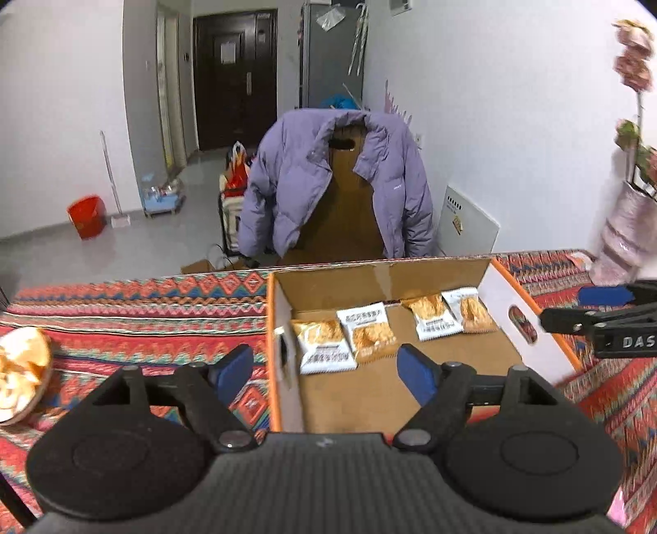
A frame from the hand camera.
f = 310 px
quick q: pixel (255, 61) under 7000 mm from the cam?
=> yes
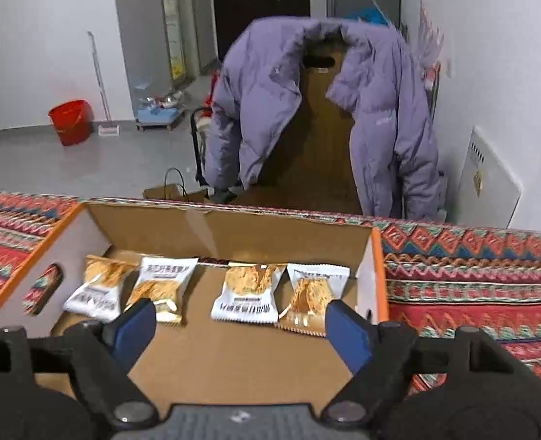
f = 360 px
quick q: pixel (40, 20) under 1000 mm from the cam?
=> no
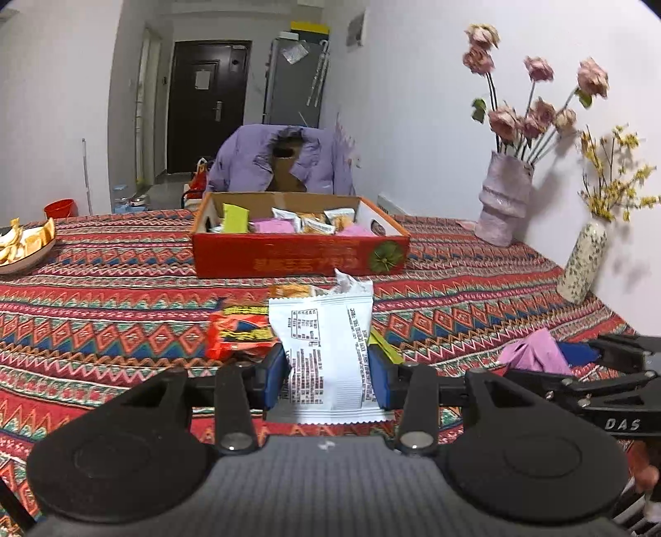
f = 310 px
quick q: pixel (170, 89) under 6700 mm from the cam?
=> yes
